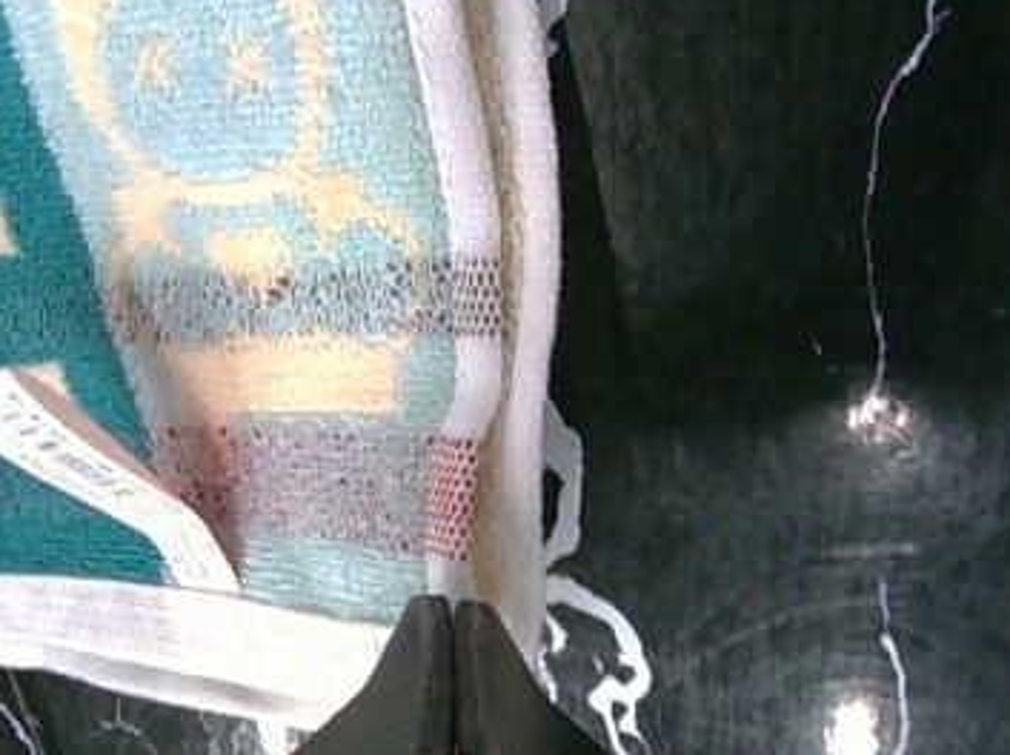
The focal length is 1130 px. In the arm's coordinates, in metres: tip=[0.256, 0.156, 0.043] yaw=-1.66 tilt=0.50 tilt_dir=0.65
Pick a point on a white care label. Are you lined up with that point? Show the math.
White care label: pixel (7, 410)
Spot straight below the gripper: (511, 532)
Error right in the picture ≈ -0.085 m
Error up in the picture ≈ 0.010 m
Picture right, in the arm's axes = (cos(yaw), sin(yaw)) = (cos(-1.66), sin(-1.66)) = (-0.089, -0.996)
Picture up, in the arm's axes = (-sin(yaw), cos(yaw)) = (0.996, -0.089)
Move = error right × picture right + error up × picture up = -0.085 × (-0.089, -0.996) + 0.010 × (0.996, -0.089) = (0.018, 0.084) m
Target = tip + move = (0.256, 0.156) + (0.018, 0.084) = (0.274, 0.240) m
Length of the move = √(0.018² + 0.084²) = 0.086 m
Lined up (within 0.02 m)? 0.086 ≥ 0.02, so no
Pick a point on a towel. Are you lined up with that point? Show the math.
Towel: pixel (50, 161)
Spot straight below the gripper: (511, 532)
Error right in the picture ≈ -0.071 m
Error up in the picture ≈ 0.051 m
Picture right, in the arm's axes = (cos(yaw), sin(yaw)) = (cos(-1.66), sin(-1.66)) = (-0.089, -0.996)
Picture up, in the arm's axes = (-sin(yaw), cos(yaw)) = (0.996, -0.089)
Move = error right × picture right + error up × picture up = -0.071 × (-0.089, -0.996) + 0.051 × (0.996, -0.089) = (0.057, 0.066) m
Target = tip + move = (0.256, 0.156) + (0.057, 0.066) = (0.313, 0.222) m
Length of the move = √(0.057² + 0.066²) = 0.087 m
Lined up (within 0.02 m)? 0.087 ≥ 0.02, so no
